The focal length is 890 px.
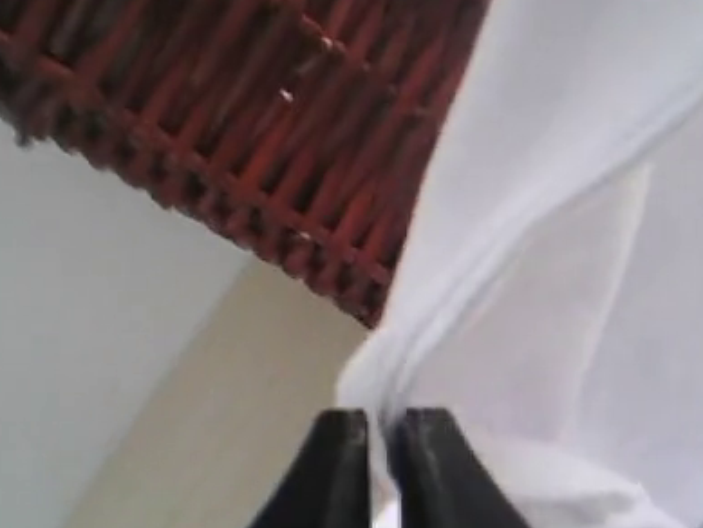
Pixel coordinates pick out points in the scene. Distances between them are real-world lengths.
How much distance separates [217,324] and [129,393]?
0.075 meters

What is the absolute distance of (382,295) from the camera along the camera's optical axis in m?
0.321

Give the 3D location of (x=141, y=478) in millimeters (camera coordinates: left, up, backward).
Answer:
(127, -129, -548)

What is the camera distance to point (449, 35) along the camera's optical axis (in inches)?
11.19

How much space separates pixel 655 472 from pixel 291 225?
0.433 ft

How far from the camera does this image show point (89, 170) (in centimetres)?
50.7

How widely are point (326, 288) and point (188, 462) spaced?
244mm

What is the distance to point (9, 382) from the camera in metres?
0.543

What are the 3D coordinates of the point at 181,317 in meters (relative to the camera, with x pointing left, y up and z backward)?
(0.108, -0.034, -0.572)

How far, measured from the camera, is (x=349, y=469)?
0.101 metres

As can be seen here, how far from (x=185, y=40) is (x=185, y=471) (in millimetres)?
329

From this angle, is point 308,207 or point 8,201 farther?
point 8,201

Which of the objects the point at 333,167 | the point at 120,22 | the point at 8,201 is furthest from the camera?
the point at 8,201

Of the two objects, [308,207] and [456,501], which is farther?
[308,207]

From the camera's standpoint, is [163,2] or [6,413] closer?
[163,2]

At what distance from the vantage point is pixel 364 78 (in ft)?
0.909

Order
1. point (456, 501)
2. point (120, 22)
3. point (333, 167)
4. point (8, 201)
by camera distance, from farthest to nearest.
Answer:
point (8, 201) → point (333, 167) → point (120, 22) → point (456, 501)

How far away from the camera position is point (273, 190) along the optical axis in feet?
0.921

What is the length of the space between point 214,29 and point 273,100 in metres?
0.029

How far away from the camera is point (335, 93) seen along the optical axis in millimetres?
275

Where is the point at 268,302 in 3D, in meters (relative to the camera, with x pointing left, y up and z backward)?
(0.049, -0.023, -0.531)

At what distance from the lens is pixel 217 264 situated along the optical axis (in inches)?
22.31

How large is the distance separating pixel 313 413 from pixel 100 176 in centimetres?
18.6
